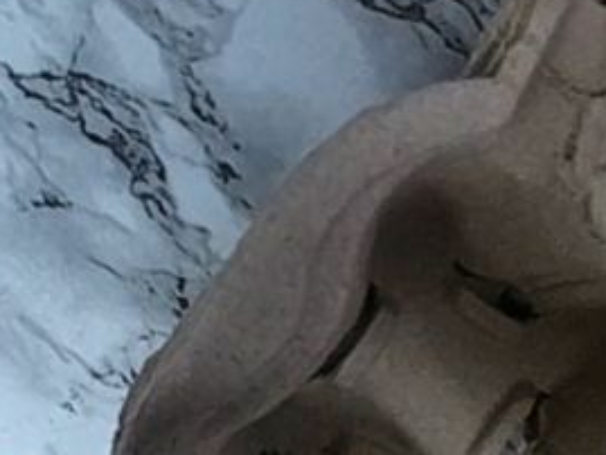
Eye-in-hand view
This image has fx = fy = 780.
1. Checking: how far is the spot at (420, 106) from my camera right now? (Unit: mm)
It's about 105 mm away.
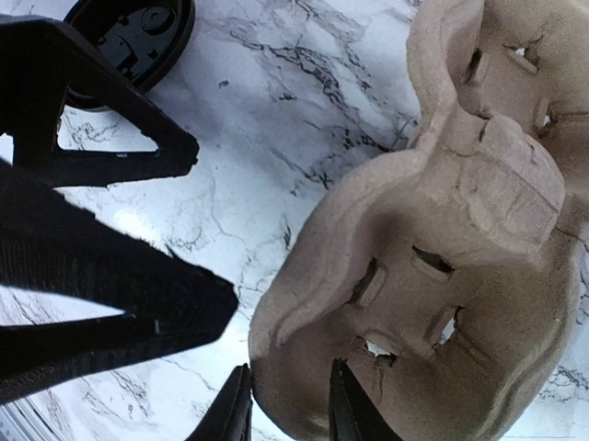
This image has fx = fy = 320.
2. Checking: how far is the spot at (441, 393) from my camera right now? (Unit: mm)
It's about 109 mm away.
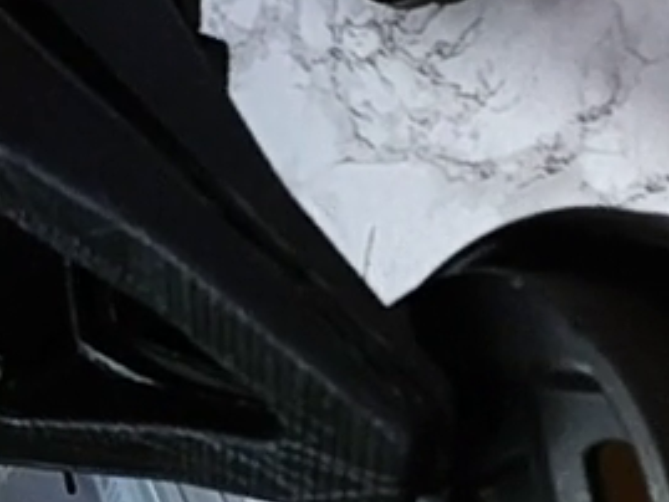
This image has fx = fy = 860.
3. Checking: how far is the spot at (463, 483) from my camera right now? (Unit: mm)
It's about 89 mm away.
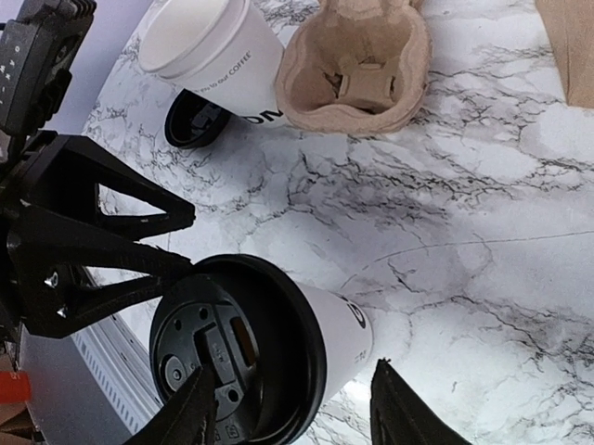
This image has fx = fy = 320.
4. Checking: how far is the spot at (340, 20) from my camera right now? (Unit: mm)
It's about 205 mm away.
